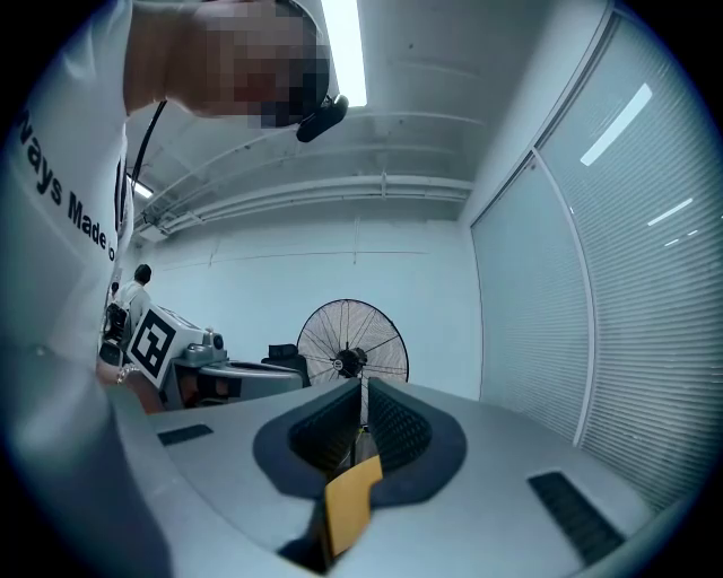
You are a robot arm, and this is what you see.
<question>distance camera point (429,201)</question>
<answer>It's about 2.136 m away.</answer>
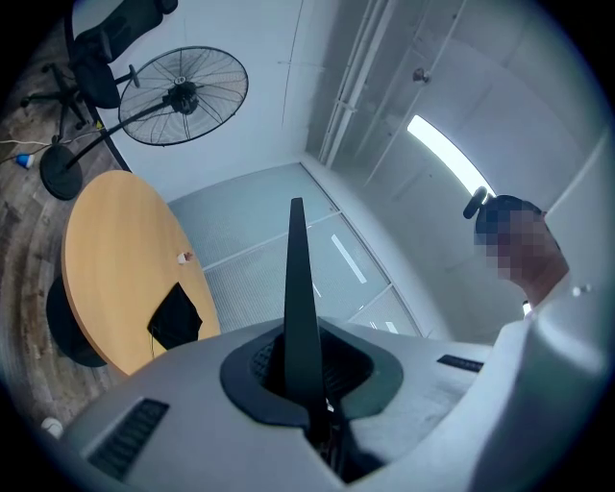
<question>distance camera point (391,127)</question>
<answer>It's about 1.678 m away.</answer>
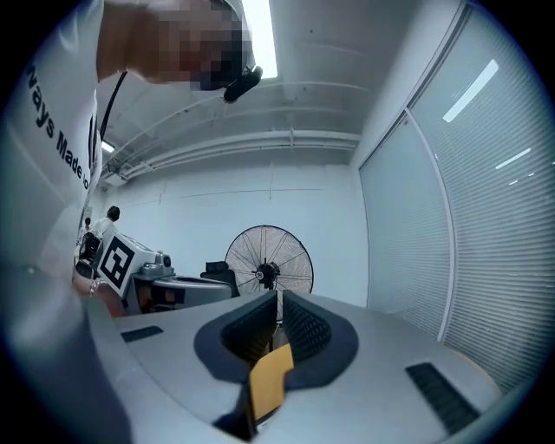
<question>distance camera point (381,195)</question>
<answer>It's about 1.244 m away.</answer>
